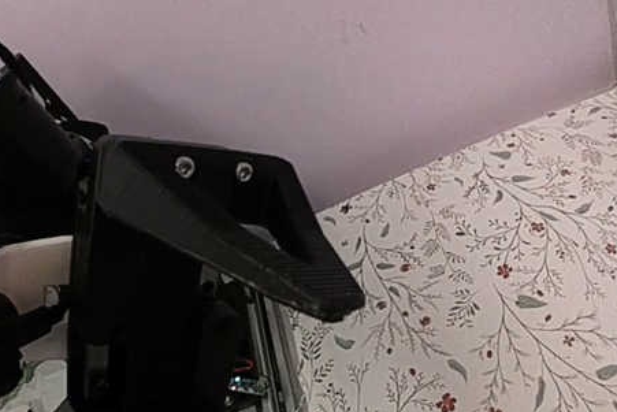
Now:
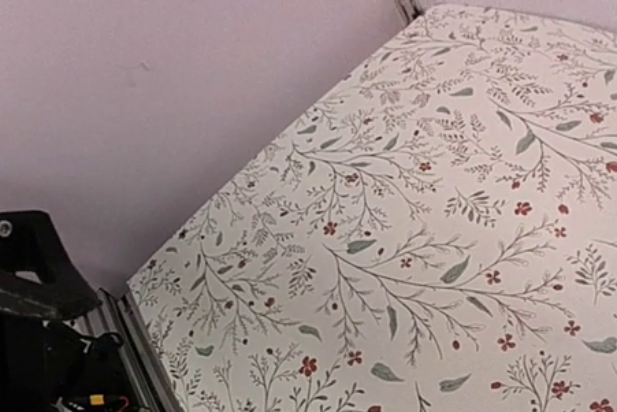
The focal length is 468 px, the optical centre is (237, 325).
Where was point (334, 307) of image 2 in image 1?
[488, 354]
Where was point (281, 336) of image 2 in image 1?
[428, 360]
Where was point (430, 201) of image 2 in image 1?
[607, 288]
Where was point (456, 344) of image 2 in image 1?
out of view
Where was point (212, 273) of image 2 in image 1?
[371, 264]
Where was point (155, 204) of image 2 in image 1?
[325, 167]
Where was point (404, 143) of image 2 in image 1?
[596, 213]
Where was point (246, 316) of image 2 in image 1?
[397, 325]
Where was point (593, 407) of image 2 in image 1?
out of view
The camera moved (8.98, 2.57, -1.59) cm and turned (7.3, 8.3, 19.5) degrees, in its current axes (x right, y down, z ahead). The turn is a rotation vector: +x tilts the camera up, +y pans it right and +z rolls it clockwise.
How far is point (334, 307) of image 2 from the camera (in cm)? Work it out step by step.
Same point in image 1: (488, 354)
Lens distortion: too large to triangulate
Depth ~ 44.0 cm
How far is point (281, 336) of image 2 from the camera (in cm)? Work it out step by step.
Same point in image 1: (428, 360)
Lens distortion: too large to triangulate
Depth ~ 46.1 cm
